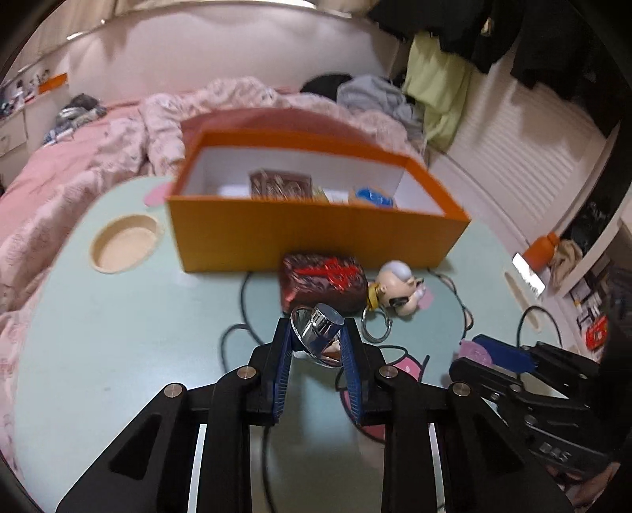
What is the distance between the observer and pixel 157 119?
0.47 metres

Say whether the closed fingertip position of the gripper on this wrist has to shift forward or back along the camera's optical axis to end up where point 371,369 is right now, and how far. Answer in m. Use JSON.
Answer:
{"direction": "back", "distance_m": 0.051}

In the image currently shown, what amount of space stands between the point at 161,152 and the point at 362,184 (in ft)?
1.37

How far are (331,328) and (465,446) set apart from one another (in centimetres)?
7.7

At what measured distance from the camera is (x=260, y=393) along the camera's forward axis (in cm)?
7.0

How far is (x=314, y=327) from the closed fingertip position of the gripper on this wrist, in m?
0.02

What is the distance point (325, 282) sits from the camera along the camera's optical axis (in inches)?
6.04

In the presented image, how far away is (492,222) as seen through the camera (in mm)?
651

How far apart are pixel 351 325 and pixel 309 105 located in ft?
3.23

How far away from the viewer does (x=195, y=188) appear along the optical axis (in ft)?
0.62

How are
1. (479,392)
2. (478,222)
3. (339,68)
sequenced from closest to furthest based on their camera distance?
1. (479,392)
2. (478,222)
3. (339,68)

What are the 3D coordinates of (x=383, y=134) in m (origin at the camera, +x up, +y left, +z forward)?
(0.454, -0.239, 0.739)

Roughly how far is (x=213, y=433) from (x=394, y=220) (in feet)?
0.52

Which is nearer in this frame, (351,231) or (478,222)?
(351,231)

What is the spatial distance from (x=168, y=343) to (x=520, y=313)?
14.06 inches

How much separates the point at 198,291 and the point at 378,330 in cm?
13.2

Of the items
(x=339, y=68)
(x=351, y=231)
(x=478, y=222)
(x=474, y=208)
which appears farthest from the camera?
(x=339, y=68)

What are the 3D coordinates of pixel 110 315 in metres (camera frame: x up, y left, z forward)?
(-0.036, 0.144, 0.125)

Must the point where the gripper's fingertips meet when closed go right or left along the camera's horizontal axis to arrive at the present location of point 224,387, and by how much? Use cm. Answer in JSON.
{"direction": "left", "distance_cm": 2.9}

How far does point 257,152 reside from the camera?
224 mm

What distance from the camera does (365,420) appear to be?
0.205 feet

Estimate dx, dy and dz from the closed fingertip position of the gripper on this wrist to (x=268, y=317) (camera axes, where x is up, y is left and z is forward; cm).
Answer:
(-0.1, 3.1, 2.7)

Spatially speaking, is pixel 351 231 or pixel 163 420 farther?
pixel 351 231

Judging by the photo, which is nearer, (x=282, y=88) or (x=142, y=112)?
(x=142, y=112)

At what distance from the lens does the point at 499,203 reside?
62.1cm

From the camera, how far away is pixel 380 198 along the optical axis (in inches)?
9.36

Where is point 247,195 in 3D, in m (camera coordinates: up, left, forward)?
(0.073, 0.071, 0.243)
